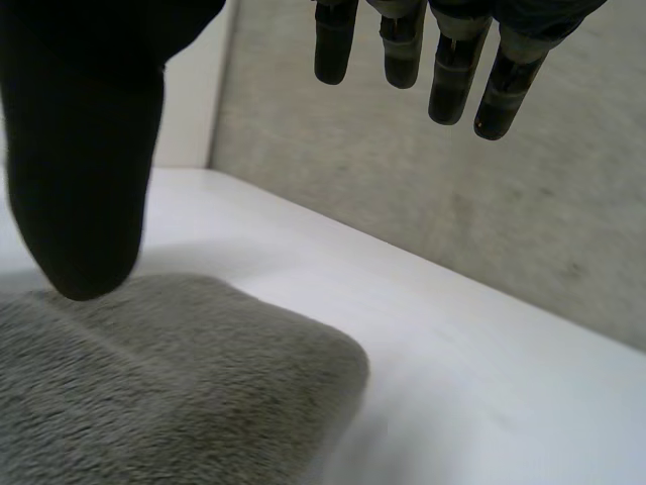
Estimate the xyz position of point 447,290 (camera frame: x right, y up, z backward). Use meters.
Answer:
(0.185, -0.074, -0.574)

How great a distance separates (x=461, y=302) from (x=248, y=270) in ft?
0.960

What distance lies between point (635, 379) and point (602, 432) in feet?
0.560

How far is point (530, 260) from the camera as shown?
0.603 meters

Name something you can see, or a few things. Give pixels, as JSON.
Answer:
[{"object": "towel", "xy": [152, 394]}]

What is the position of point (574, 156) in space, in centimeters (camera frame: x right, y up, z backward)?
(35.9, 11.7, -55.4)

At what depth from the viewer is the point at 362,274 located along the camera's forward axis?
549 millimetres

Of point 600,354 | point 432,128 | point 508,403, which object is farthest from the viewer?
point 432,128

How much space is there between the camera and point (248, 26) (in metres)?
0.851

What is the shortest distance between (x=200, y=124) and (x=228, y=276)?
0.572 meters

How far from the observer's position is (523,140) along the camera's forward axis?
58.8 cm

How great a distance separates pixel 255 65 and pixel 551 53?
1.848 feet

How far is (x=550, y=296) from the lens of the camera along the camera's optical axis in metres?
0.594

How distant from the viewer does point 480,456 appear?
27.1 centimetres

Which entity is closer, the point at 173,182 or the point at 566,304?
the point at 566,304

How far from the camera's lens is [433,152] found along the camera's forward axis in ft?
2.181

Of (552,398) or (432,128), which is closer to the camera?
(552,398)

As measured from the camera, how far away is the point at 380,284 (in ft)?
1.731
